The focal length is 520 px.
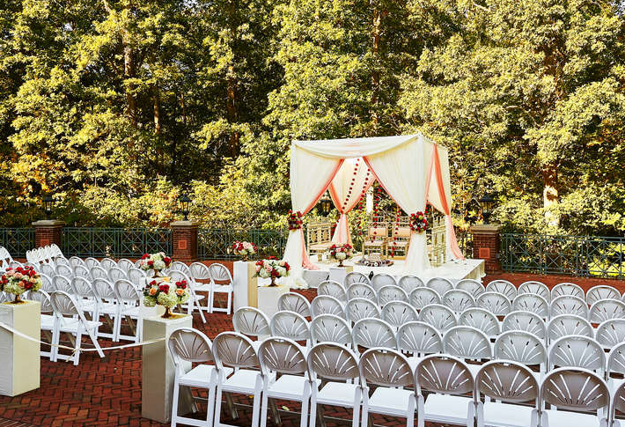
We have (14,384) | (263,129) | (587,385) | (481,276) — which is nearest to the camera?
(587,385)

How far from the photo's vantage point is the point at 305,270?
11372 millimetres

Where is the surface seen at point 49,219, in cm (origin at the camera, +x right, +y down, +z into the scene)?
(-981, 22, 1990)

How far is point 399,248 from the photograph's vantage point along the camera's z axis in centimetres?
1468

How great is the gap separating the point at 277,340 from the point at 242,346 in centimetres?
37

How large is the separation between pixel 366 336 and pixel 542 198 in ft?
49.0

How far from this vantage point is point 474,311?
5.57m

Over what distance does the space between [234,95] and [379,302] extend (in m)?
17.2

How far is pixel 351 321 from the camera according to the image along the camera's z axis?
6529mm

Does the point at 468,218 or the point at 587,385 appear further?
the point at 468,218

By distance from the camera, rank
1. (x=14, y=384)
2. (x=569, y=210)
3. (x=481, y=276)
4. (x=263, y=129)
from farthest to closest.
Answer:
(x=263, y=129) → (x=569, y=210) → (x=481, y=276) → (x=14, y=384)

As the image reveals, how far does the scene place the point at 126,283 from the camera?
24.8 ft

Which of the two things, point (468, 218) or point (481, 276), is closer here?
point (481, 276)

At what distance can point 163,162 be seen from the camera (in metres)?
22.2

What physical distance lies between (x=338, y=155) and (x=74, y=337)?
6.29m

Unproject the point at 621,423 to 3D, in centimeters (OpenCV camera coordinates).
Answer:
(215, 146, 351)

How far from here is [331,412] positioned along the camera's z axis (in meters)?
4.79

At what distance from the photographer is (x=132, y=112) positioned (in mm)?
21998

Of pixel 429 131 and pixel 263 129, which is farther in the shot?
pixel 263 129

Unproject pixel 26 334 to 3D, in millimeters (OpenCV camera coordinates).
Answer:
(-2935, 1250, 5513)

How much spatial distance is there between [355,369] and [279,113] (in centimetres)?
1618

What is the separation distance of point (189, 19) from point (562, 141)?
50.6 ft

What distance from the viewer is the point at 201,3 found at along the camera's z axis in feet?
72.5
